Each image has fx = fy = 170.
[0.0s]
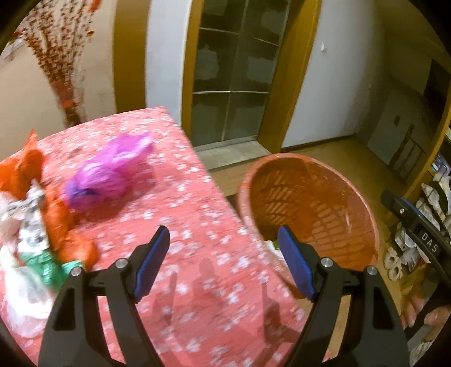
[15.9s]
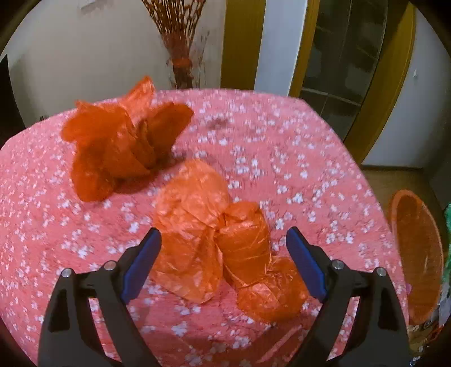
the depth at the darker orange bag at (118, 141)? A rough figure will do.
roughly 13 centimetres
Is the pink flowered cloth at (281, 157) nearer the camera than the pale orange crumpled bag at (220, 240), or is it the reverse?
the pale orange crumpled bag
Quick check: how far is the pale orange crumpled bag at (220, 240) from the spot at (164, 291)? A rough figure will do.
roughly 6 centimetres
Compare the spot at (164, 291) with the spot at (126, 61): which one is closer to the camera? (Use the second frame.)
the spot at (164, 291)
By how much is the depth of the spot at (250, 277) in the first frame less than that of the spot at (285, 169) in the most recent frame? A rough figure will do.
5 centimetres
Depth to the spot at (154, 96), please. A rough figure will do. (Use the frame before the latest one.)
roughly 77 centimetres
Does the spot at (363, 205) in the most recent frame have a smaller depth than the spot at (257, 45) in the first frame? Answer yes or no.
yes
